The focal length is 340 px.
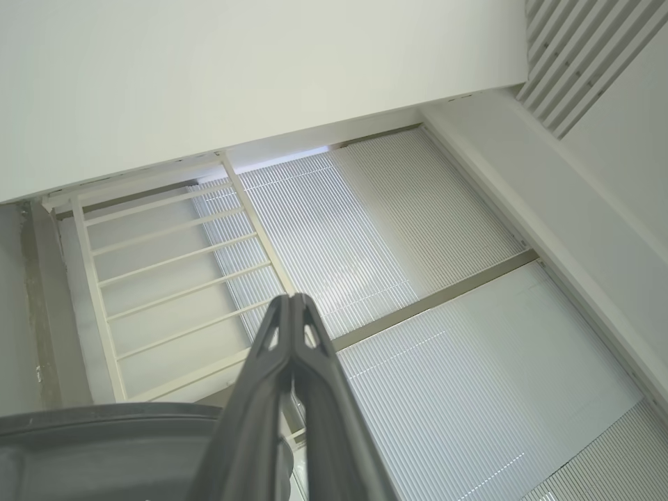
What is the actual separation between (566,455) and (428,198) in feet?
3.749

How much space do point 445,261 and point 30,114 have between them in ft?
5.345

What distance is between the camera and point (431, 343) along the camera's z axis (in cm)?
137.2

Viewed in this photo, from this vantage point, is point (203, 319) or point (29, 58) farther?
point (203, 319)

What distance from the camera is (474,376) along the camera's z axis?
1.339 metres

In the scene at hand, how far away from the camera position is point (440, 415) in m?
1.260

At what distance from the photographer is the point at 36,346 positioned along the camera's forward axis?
995 mm

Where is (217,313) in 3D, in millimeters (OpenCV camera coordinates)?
(-450, 245, 1267)

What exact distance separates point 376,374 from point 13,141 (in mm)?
1458

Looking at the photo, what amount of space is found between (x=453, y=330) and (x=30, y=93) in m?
1.678

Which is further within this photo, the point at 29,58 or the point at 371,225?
the point at 371,225

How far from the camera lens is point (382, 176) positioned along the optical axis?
1.709m

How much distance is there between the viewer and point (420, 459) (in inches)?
46.67

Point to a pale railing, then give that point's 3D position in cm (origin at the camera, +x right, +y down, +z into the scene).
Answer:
[169, 264], at (-67.3, 6.1, 131.9)

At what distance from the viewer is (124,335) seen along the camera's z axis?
1.170m

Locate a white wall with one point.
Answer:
[204,83]

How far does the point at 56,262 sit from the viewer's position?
1.213m

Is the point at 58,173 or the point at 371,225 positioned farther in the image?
the point at 371,225

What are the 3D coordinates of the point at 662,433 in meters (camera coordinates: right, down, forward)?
(1.287, 0.719, 1.375)
